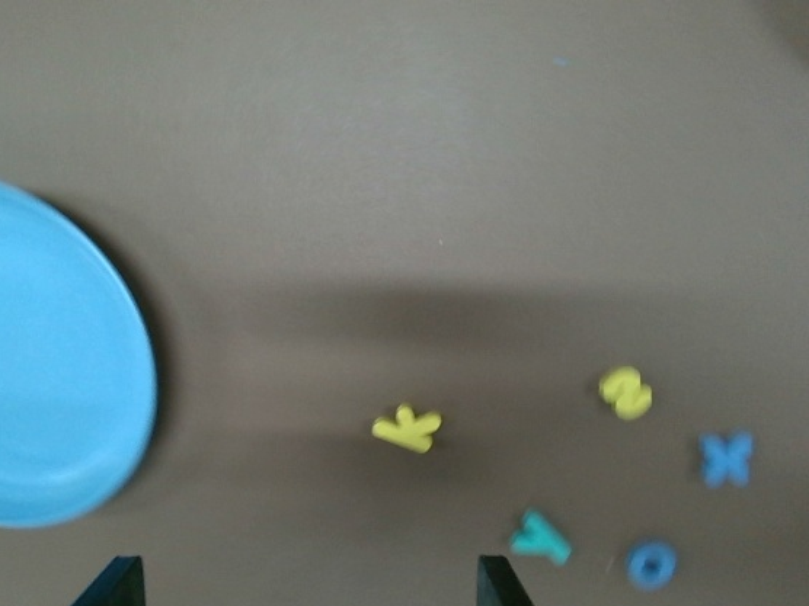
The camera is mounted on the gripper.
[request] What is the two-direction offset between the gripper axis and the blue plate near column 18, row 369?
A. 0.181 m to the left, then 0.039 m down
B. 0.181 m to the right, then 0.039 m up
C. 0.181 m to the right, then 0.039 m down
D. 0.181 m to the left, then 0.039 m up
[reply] D
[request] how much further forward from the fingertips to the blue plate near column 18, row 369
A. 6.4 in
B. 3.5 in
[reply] A
